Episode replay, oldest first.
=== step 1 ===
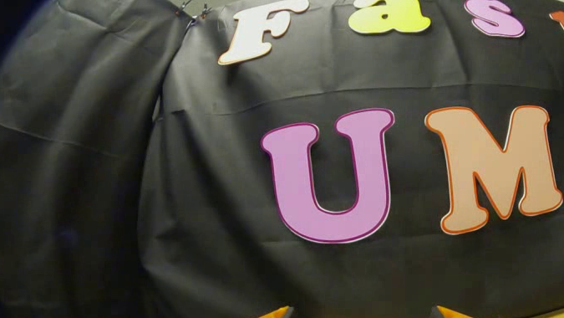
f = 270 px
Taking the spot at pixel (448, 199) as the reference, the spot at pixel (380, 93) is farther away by 4.5 inches.
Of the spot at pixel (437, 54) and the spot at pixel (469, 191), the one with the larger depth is the spot at pixel (437, 54).
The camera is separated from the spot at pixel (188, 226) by 25.7 inches.
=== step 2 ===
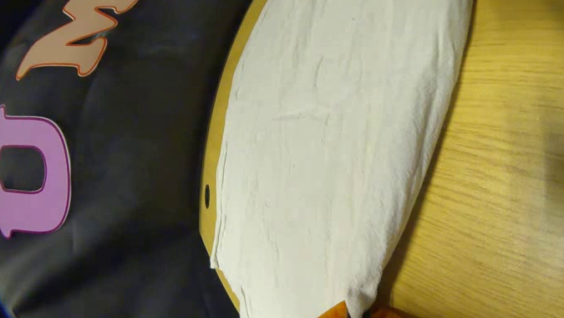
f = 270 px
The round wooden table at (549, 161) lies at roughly 2.1 inches from the camera.
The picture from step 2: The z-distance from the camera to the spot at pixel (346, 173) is 5.7 inches.
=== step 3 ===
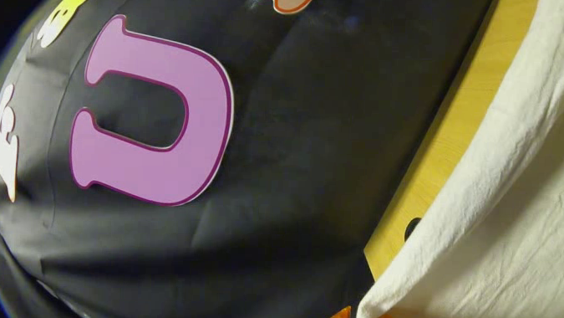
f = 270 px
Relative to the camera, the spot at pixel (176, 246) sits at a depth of 16.1 inches.
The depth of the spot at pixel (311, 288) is 17.9 inches.
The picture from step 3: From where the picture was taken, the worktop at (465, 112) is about 14.4 inches away.
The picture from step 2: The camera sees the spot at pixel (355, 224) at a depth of 5.1 inches.
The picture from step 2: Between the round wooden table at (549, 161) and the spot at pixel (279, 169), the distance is 7.5 inches.
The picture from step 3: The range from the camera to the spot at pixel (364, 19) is 14.1 inches.
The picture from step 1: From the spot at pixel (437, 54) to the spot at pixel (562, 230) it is 22.4 inches.
